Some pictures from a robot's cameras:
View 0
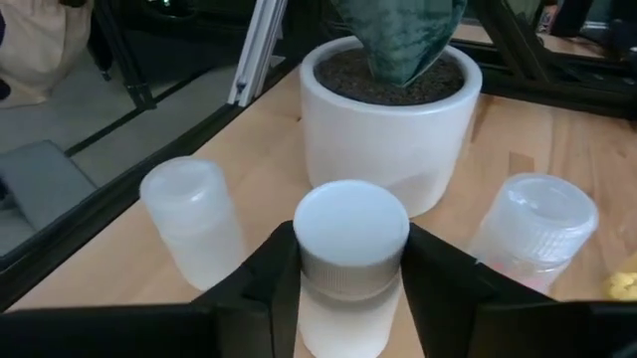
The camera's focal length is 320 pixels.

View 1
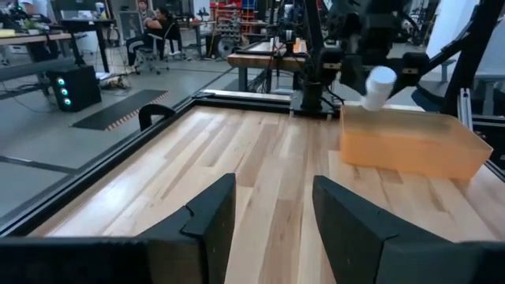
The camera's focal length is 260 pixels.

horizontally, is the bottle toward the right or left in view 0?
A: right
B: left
B: left
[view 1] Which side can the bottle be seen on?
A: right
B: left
A: right
